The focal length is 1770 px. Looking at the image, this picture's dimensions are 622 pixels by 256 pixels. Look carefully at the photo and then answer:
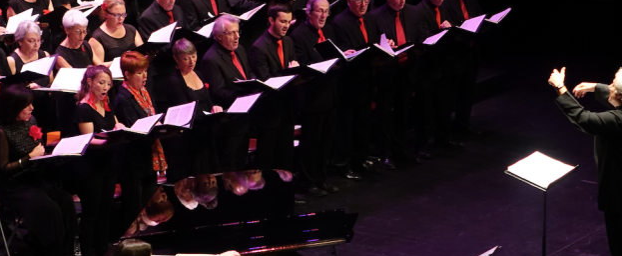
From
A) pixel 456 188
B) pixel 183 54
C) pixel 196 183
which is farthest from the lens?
pixel 456 188

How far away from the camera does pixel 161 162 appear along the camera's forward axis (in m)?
11.7

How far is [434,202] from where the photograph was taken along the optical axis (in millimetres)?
13652

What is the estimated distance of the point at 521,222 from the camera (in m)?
12.9

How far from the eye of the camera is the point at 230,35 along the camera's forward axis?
41.5 feet

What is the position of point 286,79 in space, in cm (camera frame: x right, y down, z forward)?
(-17, -33, 1209)

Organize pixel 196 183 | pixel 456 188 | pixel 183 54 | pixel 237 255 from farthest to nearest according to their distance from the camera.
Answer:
pixel 456 188
pixel 183 54
pixel 196 183
pixel 237 255

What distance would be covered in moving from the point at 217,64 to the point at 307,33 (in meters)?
1.46

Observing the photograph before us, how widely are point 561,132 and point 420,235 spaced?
4.93m

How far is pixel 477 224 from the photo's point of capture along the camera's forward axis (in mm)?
12809

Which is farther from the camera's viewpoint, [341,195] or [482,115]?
[482,115]

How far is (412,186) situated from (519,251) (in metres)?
2.59

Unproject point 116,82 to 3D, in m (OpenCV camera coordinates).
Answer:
(-1.37, -0.32, 12.47)

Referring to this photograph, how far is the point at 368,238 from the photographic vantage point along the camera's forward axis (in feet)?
40.5

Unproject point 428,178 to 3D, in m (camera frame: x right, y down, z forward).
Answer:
(0.98, 0.42, 14.73)

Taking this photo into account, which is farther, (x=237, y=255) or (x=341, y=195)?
(x=341, y=195)

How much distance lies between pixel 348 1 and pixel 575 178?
237 centimetres

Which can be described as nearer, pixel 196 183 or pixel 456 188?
pixel 196 183

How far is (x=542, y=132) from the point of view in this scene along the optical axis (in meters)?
17.1

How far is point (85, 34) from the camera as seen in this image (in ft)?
40.9

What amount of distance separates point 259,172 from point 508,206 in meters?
3.65

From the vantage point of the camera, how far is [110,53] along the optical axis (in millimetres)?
13066

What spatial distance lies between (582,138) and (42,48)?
5612mm
